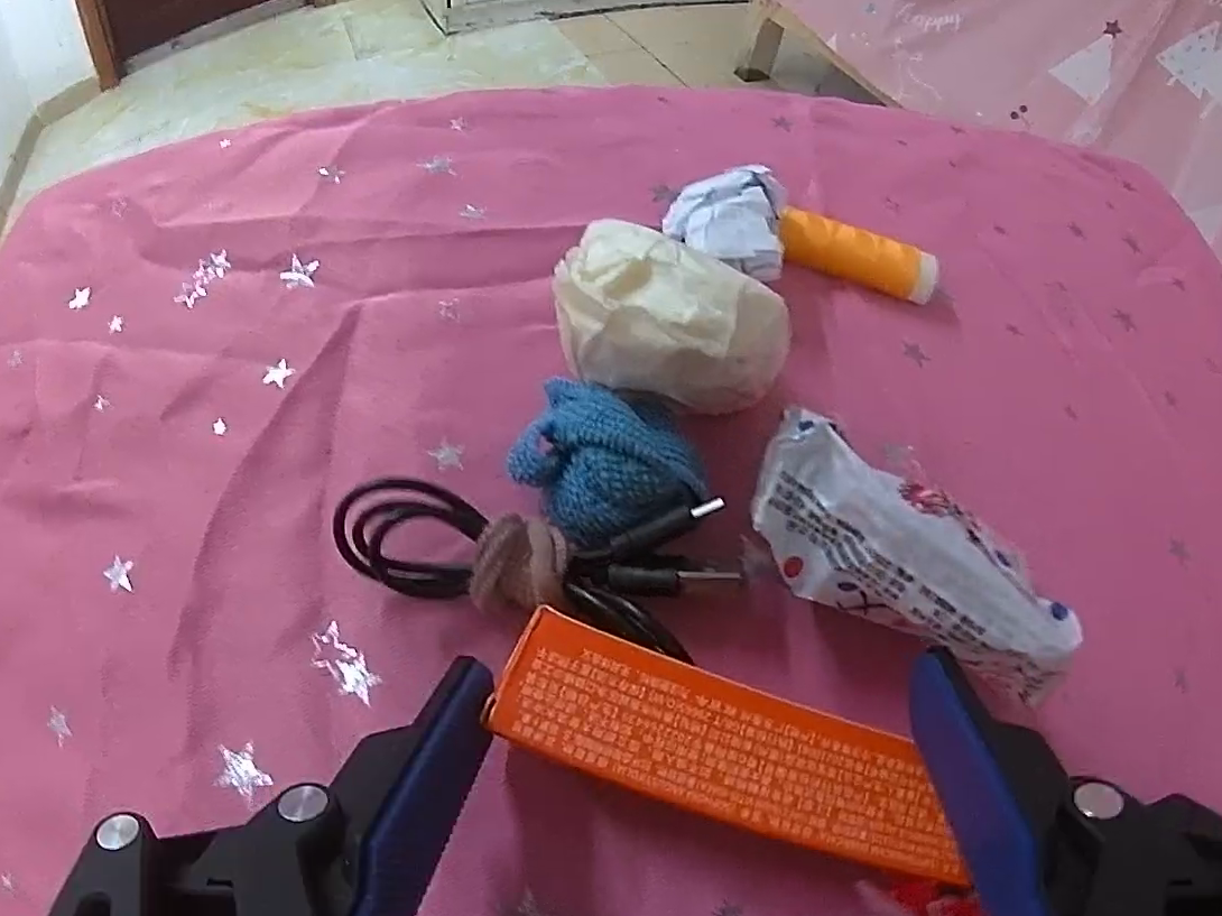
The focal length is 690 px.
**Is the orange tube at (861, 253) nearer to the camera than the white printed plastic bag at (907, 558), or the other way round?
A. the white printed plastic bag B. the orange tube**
A

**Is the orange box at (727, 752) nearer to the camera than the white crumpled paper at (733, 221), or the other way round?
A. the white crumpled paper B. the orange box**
B

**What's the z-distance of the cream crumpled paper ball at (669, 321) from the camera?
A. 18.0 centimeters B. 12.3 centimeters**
B

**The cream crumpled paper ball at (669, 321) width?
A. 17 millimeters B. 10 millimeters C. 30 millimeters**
C

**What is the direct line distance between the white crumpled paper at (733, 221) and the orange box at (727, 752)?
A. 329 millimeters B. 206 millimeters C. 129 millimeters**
C

